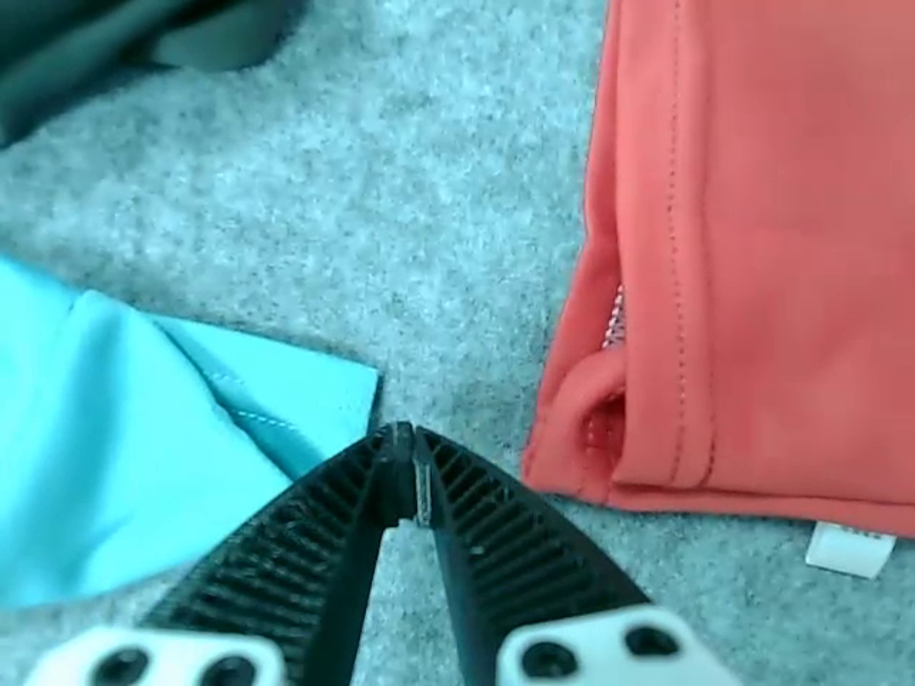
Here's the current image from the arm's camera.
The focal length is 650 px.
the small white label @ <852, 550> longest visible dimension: 16 mm.
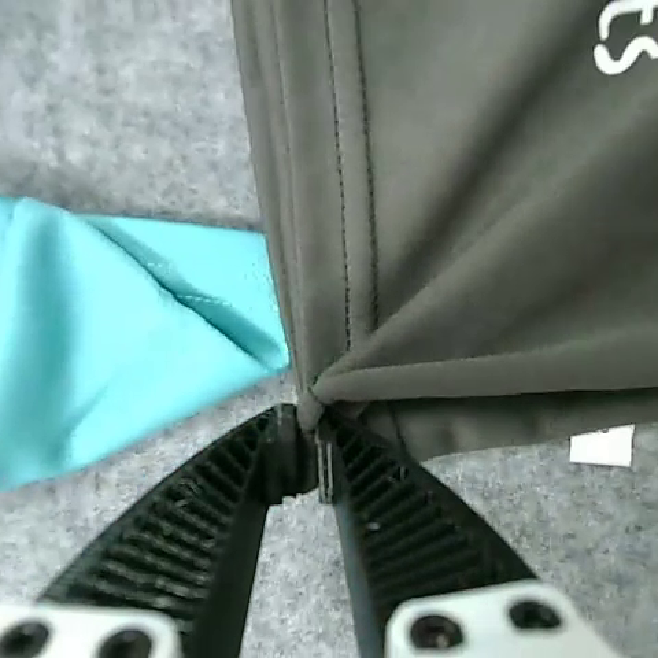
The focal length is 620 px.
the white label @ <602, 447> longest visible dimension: 14 mm.
